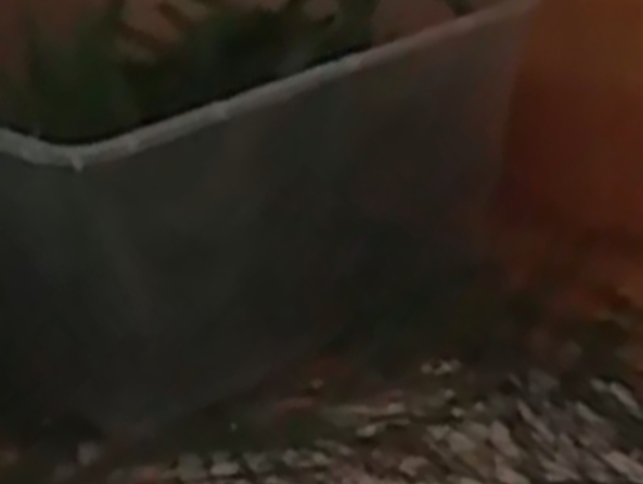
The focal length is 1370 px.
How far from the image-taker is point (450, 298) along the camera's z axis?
66.5 cm

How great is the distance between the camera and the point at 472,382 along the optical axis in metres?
0.63

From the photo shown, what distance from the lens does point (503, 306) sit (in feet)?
2.23

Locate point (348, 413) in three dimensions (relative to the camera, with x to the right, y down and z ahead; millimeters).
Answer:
(12, 77, 608)

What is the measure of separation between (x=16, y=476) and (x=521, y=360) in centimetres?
24.0

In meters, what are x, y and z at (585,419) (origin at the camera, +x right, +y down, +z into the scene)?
(0.115, 0.078, 0.595)

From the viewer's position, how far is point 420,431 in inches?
23.50

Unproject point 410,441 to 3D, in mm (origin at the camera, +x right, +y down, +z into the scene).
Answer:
(39, 87, 589)

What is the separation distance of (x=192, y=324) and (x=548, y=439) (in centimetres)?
16.1

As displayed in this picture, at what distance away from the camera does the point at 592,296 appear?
0.69m

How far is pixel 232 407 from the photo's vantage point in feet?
2.03

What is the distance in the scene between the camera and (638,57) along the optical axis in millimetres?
825

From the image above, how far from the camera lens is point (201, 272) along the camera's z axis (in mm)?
581

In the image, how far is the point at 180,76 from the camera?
2.210 feet
